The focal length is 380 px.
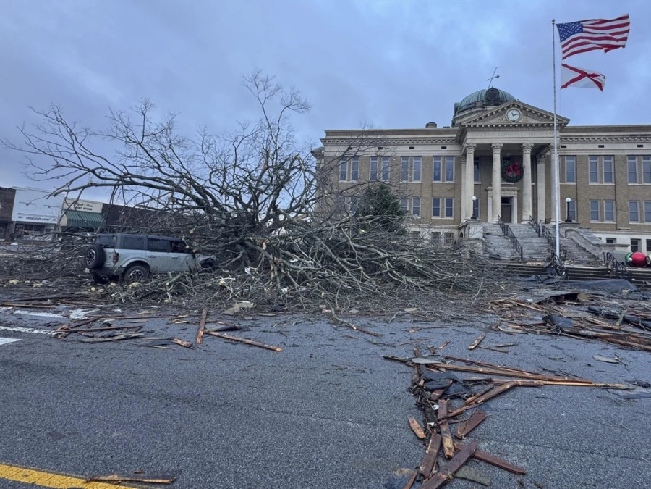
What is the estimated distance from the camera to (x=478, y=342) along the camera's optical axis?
555 cm

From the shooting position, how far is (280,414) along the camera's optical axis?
122 inches

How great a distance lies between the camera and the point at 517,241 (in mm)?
24434

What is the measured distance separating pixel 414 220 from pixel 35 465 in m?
20.8

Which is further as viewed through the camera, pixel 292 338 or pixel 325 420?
pixel 292 338

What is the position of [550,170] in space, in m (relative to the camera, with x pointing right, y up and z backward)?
(21.39, 7.03, -33.89)

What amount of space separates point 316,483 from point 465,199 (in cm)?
3514

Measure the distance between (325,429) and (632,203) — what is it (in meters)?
42.3

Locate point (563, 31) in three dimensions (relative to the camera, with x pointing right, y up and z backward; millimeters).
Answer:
(11030, 9840, -16408)

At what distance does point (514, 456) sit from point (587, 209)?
3985 cm

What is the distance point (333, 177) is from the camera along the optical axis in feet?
69.8

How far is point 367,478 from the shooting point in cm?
225

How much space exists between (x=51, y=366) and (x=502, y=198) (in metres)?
37.8

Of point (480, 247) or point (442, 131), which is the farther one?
point (442, 131)

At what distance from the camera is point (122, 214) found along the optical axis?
1431 cm

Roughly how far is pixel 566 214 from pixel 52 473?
39.7m

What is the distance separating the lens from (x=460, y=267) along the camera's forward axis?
12281 mm

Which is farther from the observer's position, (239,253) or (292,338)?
(239,253)

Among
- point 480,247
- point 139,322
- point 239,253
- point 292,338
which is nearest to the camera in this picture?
point 292,338

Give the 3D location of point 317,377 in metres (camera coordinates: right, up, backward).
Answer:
(-0.07, -1.41, -4.04)

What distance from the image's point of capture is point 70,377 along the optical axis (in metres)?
4.07

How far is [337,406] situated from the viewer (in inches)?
129

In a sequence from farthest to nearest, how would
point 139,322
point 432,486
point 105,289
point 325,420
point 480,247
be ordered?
point 480,247 → point 105,289 → point 139,322 → point 325,420 → point 432,486
